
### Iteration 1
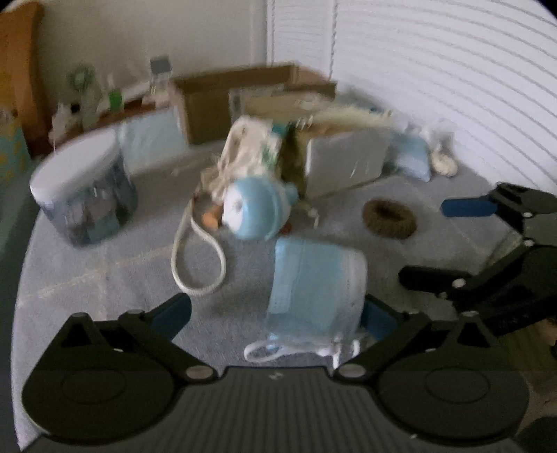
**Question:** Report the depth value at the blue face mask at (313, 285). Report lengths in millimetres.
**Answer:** ~128 millimeters

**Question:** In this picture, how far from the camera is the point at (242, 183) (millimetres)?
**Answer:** ~171 millimeters

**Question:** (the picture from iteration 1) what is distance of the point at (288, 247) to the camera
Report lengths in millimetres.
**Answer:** ~147 millimeters

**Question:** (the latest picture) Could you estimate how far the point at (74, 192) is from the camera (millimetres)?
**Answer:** ~157 millimeters


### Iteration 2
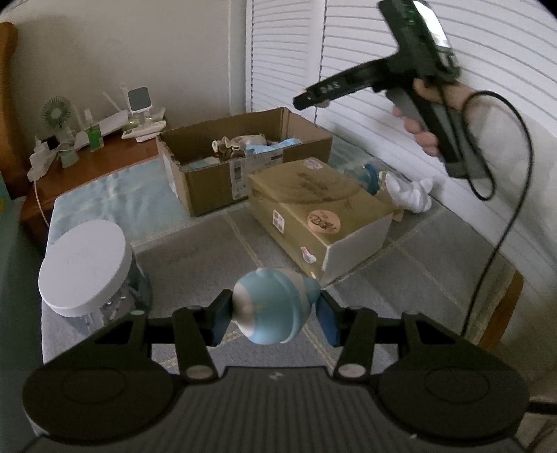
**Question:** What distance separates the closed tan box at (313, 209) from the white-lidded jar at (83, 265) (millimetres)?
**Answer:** ~207 millimeters

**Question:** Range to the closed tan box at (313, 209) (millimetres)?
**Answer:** ~233 millimeters

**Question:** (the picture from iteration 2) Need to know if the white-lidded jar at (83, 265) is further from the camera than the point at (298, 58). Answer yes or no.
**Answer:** no

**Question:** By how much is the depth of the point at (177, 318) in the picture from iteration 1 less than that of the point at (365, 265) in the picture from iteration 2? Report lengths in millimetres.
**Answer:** 149 millimeters

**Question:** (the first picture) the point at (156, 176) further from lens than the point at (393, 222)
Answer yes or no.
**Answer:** yes

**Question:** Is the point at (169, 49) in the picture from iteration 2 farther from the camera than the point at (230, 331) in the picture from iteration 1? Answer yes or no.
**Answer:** yes

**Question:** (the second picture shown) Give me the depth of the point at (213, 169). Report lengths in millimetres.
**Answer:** ~281 millimeters

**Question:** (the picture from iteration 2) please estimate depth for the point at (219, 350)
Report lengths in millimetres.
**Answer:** ~198 millimeters

